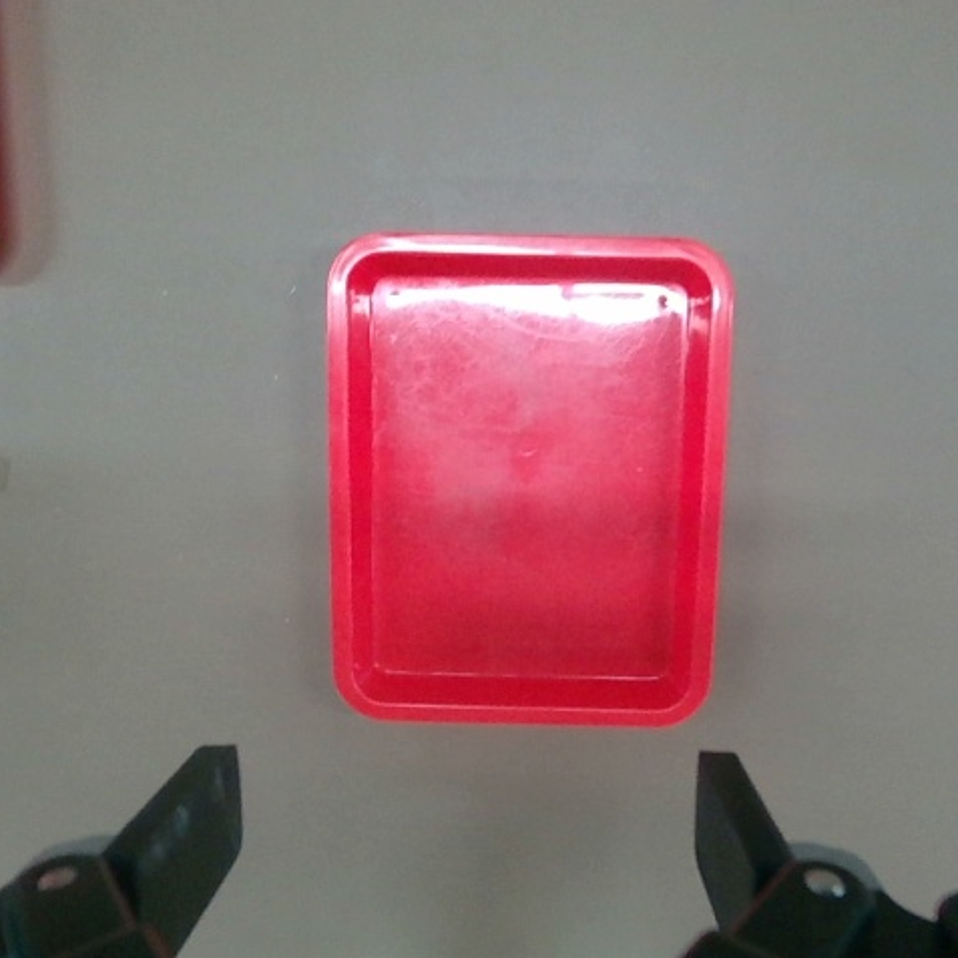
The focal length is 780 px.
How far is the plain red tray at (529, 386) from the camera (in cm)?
53.0
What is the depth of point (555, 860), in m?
0.595
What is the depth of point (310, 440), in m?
0.550
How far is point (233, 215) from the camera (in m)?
0.529
